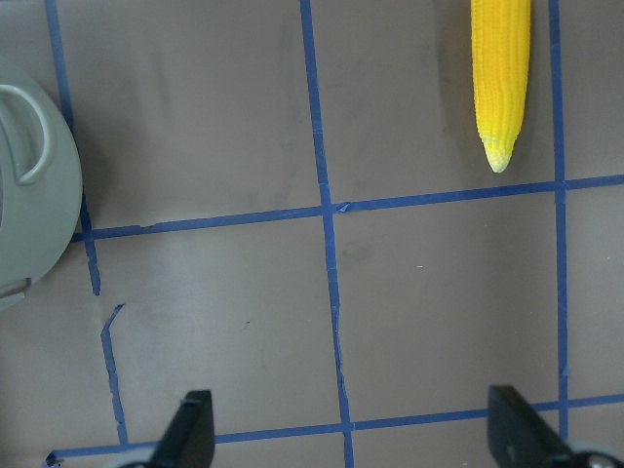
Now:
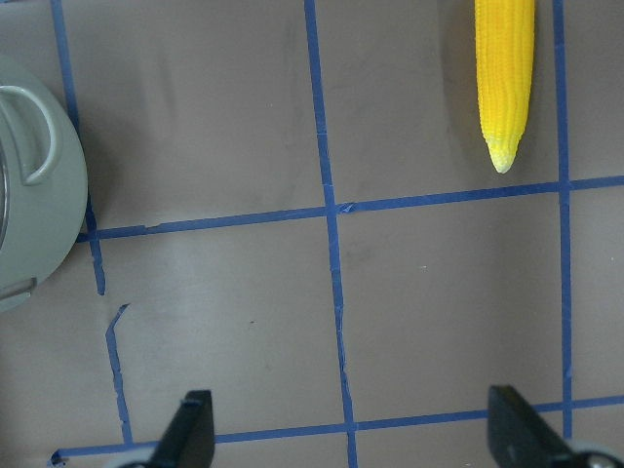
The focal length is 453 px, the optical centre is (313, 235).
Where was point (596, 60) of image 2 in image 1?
[591, 60]
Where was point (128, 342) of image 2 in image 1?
[123, 343]
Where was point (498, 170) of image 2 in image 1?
[494, 169]
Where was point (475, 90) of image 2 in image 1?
[471, 89]
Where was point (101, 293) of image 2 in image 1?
[96, 294]
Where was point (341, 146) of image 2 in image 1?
[337, 146]
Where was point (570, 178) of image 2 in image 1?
[566, 178]
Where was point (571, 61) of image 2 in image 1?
[567, 61]
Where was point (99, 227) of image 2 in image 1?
[94, 227]
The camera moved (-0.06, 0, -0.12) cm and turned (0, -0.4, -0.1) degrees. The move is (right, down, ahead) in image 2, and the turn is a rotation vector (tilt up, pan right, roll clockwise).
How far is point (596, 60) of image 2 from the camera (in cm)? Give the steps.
Match in image 1: (591, 60)
Lens distortion: small
Corrected for the turn = (591, 60) rotated by (0, 0.4, 0.1) degrees = (596, 60)
Disparity in x = 596 - 596 = 0 px, too small to triangulate
Estimated depth ≈ 43.7 cm
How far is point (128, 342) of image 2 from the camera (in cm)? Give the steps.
Match in image 1: (123, 343)
Lens distortion: small
Corrected for the turn = (123, 343) rotated by (0, 0.4, 0.1) degrees = (127, 342)
Disparity in x = 127 - 128 = -1 px, too small to triangulate
Estimated depth ≈ 48.4 cm
